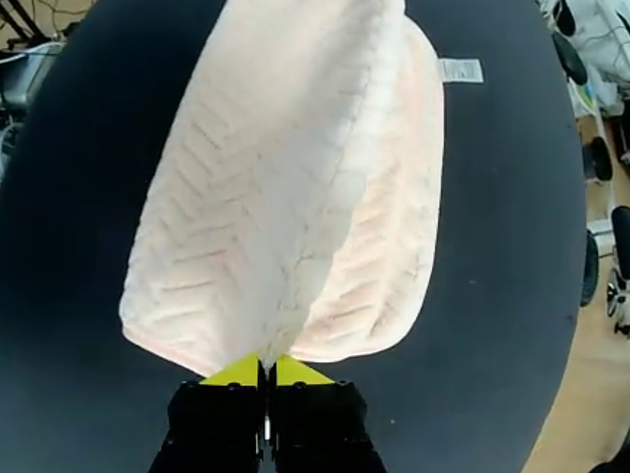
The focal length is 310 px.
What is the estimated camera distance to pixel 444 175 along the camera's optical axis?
25.1cm

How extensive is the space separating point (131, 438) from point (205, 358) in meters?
0.127

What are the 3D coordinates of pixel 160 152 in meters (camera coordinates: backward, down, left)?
(-0.205, -0.066, 0.115)

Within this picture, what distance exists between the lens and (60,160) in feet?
0.610

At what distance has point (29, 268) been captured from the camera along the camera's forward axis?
17.0 centimetres

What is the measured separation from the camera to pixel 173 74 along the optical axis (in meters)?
0.214

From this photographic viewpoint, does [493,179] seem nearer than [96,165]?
No

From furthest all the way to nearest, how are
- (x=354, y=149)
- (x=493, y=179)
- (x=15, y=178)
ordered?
(x=493, y=179) > (x=15, y=178) > (x=354, y=149)

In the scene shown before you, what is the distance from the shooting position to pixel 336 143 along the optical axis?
0.146 meters

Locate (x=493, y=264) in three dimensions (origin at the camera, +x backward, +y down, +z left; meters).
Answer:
(-0.253, 0.024, -0.170)

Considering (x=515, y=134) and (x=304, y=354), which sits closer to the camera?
(x=304, y=354)

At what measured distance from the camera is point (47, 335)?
168mm

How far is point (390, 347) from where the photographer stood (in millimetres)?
224

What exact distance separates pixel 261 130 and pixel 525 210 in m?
0.277

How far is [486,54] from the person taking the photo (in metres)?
0.290

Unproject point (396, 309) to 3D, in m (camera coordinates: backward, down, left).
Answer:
(-0.200, 0.049, -0.056)

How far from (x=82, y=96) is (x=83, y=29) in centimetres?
10.4

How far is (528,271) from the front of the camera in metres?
0.263

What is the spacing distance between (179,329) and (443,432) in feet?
0.821

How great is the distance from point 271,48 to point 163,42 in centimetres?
11.6

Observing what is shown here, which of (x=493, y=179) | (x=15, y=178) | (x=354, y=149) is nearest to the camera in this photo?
(x=354, y=149)

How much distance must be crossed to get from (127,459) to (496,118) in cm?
48.5
